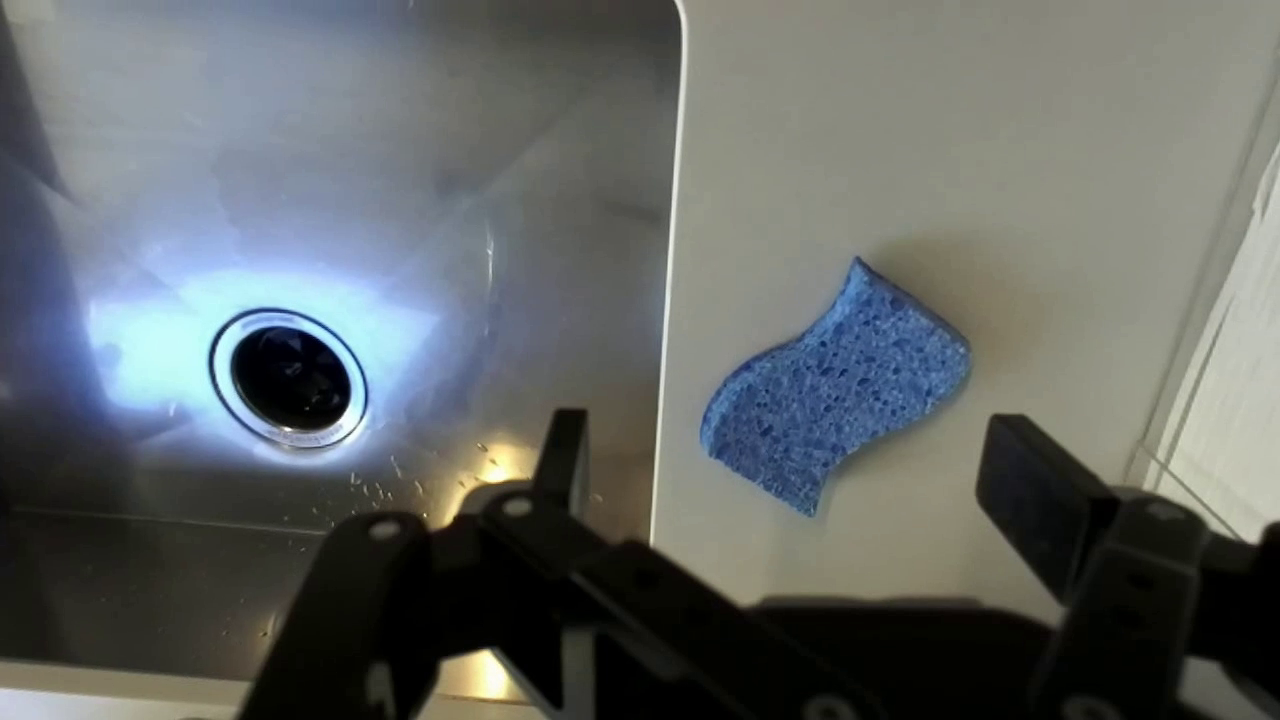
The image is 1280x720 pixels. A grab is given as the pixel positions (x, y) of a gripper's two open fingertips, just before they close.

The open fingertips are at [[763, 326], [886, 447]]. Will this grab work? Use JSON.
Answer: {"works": true}

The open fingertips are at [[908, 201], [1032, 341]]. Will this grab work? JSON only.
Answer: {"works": false, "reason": "misses"}

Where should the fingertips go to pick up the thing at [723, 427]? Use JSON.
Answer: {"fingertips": [[762, 326], [890, 444]]}

